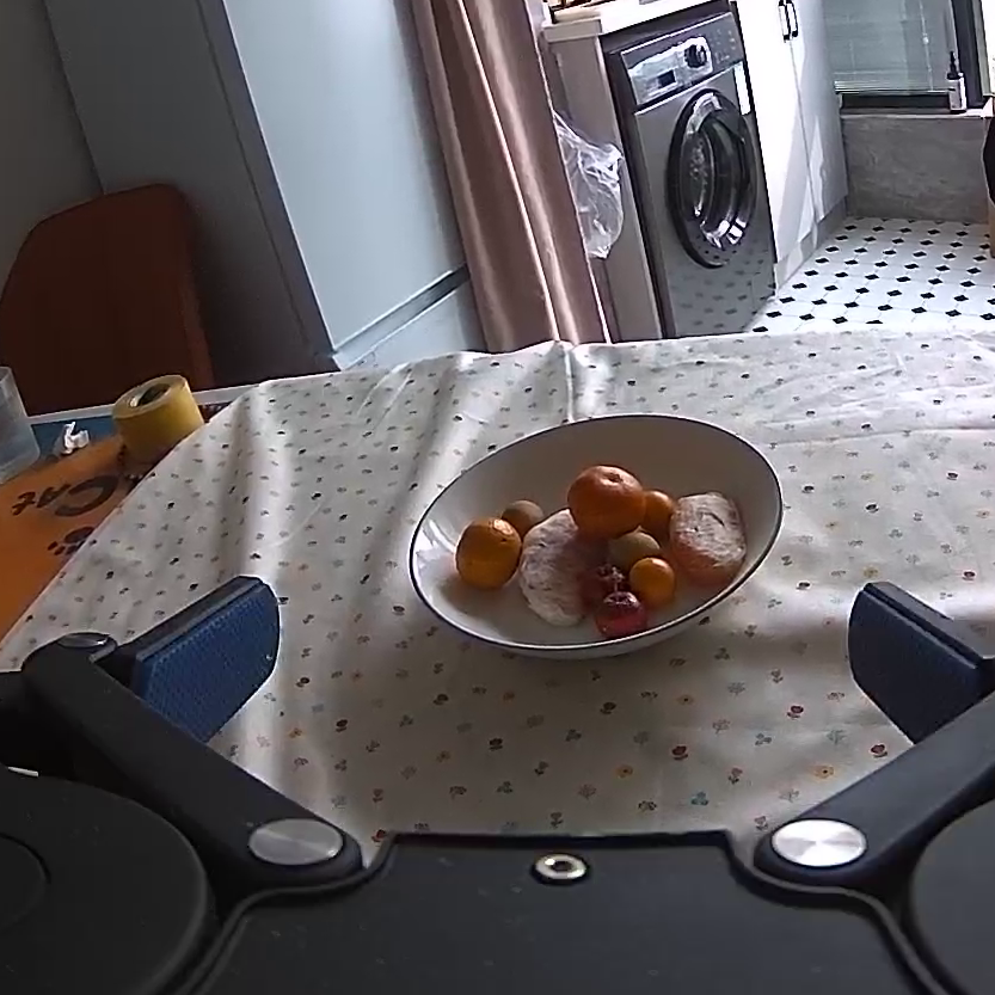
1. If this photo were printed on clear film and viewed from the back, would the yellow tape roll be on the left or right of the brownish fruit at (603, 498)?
right
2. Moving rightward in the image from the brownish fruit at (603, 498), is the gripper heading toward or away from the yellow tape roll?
away from
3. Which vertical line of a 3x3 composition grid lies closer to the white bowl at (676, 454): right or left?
right
